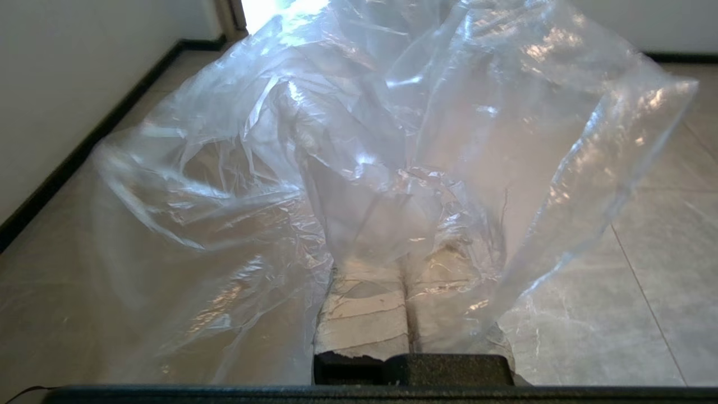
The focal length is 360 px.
Range to point (130, 255)?
Answer: Around 88.2 cm
Could you estimate how far point (58, 339) is from the camera?
Answer: Around 74.5 cm
How distant is point (93, 296) from point (58, 339)?
Answer: Around 10.1 cm
what's the real distance point (130, 255) to point (118, 252)
Answer: Around 3.8 cm
How much distance lies between point (19, 134) and point (64, 233), point to point?
Answer: Around 28.8 cm
What distance is point (118, 252) from the camera at?
Answer: Around 89.0 cm
